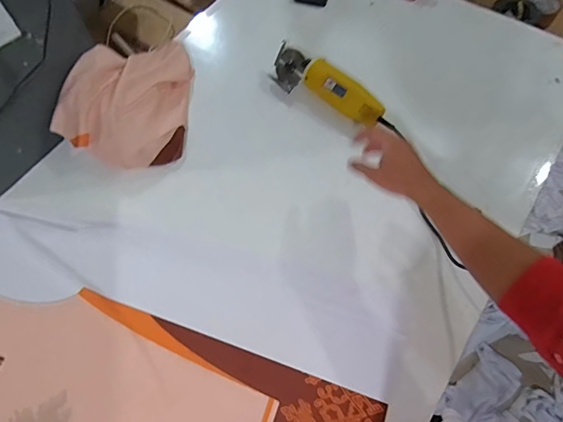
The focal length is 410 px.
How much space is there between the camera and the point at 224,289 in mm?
667

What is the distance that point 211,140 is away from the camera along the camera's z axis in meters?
0.764

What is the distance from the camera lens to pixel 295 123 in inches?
30.54

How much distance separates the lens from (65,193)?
0.725 m

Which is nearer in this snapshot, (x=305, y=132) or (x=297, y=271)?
(x=297, y=271)

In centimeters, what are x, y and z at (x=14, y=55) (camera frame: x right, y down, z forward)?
(-40.1, -23.3, 61.6)

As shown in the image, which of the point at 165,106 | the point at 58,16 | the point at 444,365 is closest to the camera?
the point at 444,365

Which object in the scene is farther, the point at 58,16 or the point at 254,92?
the point at 254,92

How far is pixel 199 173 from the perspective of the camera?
2.409ft

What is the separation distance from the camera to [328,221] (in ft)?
2.274

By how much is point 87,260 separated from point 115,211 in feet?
0.310

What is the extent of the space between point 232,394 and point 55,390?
0.828 ft

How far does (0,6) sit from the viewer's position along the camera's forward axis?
568mm

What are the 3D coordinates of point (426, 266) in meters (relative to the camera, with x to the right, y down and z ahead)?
(0.234, 0.090, 0.656)

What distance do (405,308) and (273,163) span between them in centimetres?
33.5

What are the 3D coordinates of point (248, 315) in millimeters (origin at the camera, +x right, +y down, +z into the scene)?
(-53, 168, 656)

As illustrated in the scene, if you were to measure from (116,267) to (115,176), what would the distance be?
17.6cm

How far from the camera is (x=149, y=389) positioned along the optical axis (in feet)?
1.922

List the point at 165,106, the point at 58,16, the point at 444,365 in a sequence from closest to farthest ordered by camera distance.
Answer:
1. the point at 444,365
2. the point at 58,16
3. the point at 165,106

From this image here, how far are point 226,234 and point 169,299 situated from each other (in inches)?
5.44

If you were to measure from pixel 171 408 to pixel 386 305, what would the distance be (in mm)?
349

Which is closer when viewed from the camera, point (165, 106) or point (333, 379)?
point (333, 379)

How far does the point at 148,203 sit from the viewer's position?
711 millimetres
